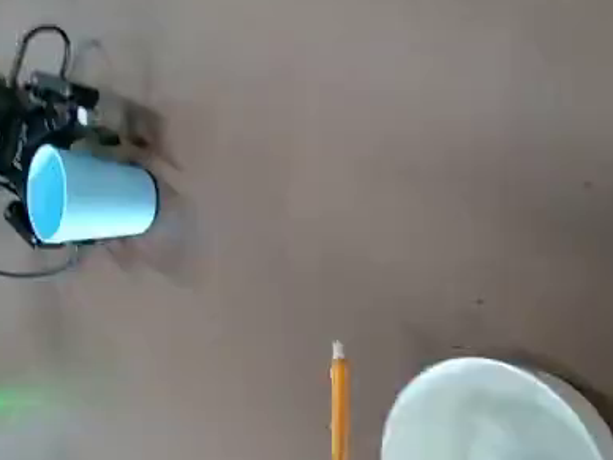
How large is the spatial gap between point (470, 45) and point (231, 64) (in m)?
0.205

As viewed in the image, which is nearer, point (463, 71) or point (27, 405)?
point (463, 71)

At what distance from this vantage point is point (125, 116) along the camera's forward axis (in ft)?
1.913

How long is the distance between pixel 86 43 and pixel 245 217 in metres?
0.298

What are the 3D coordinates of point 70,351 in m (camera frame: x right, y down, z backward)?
(-0.252, 0.132, -0.676)

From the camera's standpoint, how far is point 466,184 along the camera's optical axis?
32.2cm

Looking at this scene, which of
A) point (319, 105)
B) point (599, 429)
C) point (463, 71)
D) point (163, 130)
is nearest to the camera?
point (599, 429)

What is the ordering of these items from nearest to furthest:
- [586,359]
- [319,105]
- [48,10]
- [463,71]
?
[586,359] < [463,71] < [319,105] < [48,10]

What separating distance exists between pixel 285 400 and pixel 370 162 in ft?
0.583

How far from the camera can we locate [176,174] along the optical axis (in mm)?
525

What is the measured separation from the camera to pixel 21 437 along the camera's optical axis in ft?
2.562

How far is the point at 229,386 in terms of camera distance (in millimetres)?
471

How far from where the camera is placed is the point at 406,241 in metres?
0.350

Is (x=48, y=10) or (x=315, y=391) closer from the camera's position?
(x=315, y=391)

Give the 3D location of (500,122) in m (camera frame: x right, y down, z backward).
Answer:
(0.099, -0.055, -0.309)

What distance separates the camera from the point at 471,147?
32.1 cm

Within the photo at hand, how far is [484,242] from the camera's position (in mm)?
314

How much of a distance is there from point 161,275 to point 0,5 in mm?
466

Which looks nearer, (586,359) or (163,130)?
(586,359)

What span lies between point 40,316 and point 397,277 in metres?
0.523

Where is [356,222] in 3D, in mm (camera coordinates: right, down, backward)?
(31, -4, -379)

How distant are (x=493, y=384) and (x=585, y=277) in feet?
0.218

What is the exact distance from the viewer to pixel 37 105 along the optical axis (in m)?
0.550
